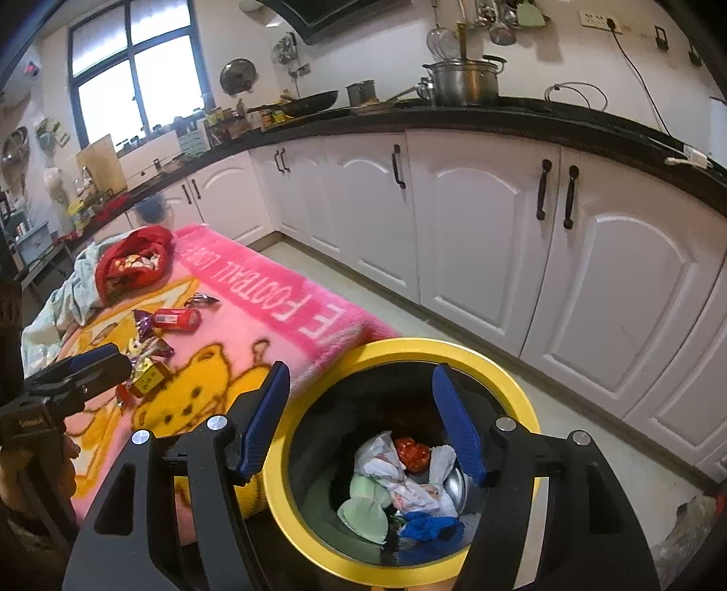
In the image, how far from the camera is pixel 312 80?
4.734ft

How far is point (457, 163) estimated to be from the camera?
21.92 inches

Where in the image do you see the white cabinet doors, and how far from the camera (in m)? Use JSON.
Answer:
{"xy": [477, 237], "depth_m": 0.631}

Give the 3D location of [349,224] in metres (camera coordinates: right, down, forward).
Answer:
(-0.047, -0.287, 1.068)

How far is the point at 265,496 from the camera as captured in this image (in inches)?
8.07

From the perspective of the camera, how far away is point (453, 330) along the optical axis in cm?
95.8

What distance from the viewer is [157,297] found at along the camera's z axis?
0.441 meters

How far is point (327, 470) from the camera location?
0.357 metres

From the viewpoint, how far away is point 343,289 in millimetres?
1286

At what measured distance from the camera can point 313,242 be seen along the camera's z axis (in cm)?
142.7

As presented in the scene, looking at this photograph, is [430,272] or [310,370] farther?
[430,272]

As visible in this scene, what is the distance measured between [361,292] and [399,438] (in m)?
0.864

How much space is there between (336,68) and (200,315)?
5.420 ft

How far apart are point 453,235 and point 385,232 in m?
0.286

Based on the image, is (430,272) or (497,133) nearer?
(497,133)

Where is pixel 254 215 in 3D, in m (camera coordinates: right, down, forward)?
(-0.680, -0.527, 1.640)

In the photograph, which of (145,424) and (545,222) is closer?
(145,424)

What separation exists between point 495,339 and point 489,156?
0.523m

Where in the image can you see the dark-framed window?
(136, 77)

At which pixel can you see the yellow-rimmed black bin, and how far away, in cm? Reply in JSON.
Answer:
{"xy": [314, 514], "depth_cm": 25.5}
